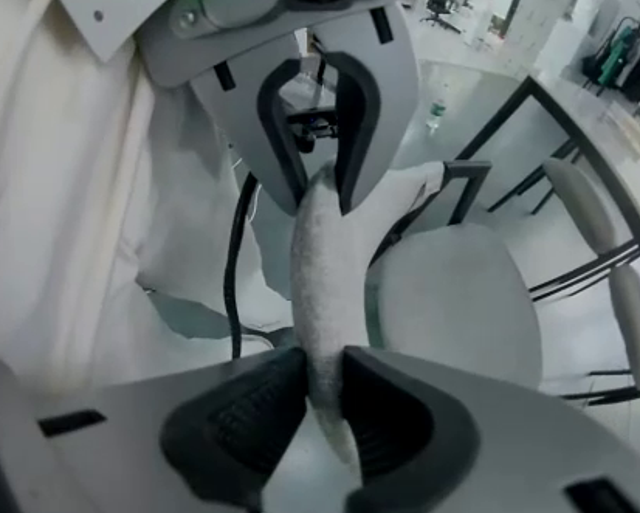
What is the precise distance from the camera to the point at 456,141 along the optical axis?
1.324 meters

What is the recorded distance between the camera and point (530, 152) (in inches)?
49.52

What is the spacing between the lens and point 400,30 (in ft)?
0.364

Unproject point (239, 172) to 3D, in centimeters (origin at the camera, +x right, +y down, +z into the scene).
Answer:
(-43.0, -43.5, 114.8)

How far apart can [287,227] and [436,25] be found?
19.809ft

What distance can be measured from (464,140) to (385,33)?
168.4 cm

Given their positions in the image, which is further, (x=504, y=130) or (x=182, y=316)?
(x=504, y=130)

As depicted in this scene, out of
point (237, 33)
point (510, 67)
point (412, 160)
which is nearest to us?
point (237, 33)

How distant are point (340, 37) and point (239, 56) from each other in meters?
0.069

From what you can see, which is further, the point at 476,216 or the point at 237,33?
the point at 476,216

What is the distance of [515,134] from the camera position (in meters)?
1.350

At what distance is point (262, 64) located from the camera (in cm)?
12.1

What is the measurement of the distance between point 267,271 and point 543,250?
1.424 meters

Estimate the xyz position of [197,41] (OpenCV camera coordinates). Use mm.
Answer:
(-91, -152, 116)

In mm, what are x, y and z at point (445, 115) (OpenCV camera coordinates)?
(962, -1063, 1448)

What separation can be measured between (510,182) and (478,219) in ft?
1.513

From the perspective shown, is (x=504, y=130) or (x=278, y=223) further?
(x=504, y=130)

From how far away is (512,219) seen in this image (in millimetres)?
1038

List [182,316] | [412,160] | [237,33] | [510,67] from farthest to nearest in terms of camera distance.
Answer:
[510,67]
[412,160]
[182,316]
[237,33]

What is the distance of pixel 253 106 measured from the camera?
5.22 inches

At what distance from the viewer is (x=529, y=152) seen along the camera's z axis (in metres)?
1.259

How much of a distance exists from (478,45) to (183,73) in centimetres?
567.6

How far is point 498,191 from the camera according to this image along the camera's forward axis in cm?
111.1
